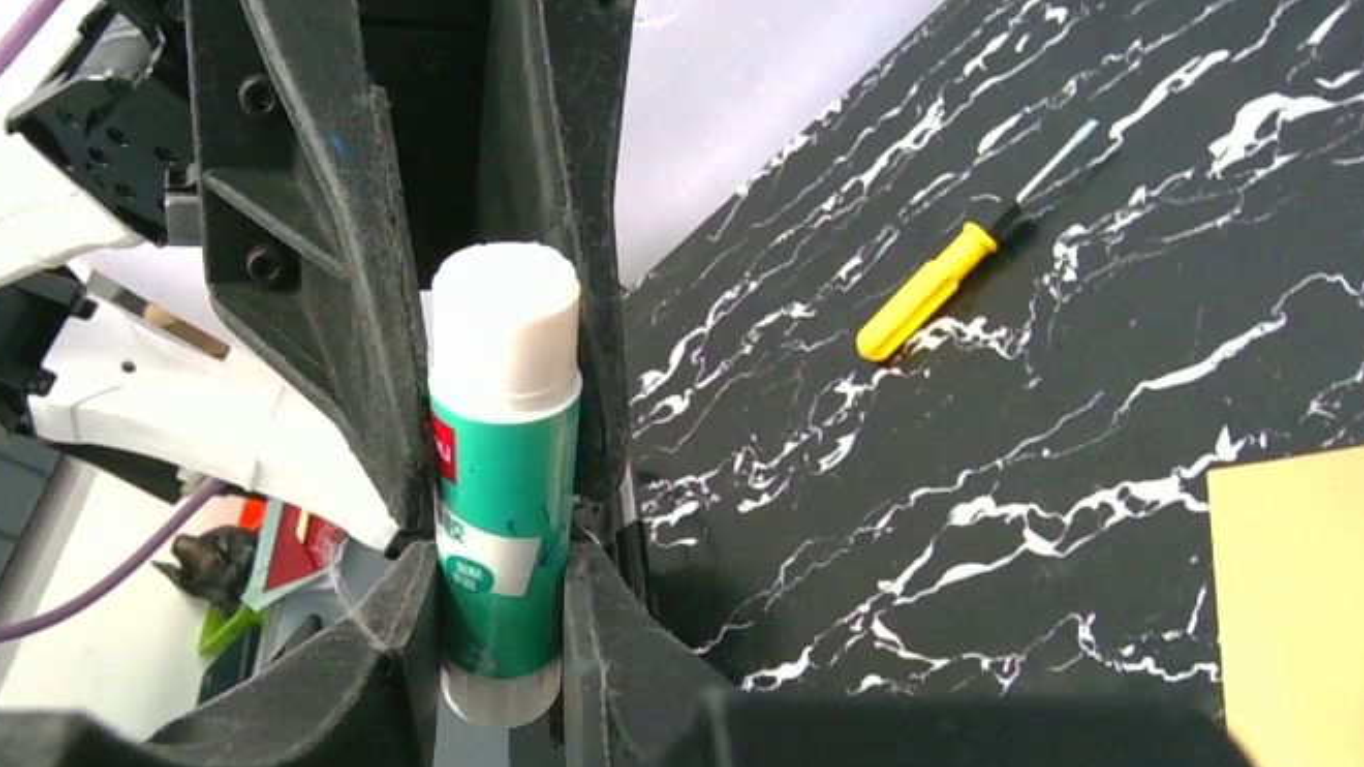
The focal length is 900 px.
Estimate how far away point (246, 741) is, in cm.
6.7
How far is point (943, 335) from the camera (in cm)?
44.5
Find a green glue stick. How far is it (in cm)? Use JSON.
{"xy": [503, 371], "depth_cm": 10.4}
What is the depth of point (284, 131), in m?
0.15
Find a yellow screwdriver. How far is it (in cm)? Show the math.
Position in the image: (931, 288)
Opposite edges: (861, 355), (1097, 120)
Span in the image = √((1097 - 861)² + (355 - 120)²) = 333 px
Real span ≈ 15.6 cm
Depth = focal length · real span / span in the image = 900 · 15.6 / 333 = 42.2 cm
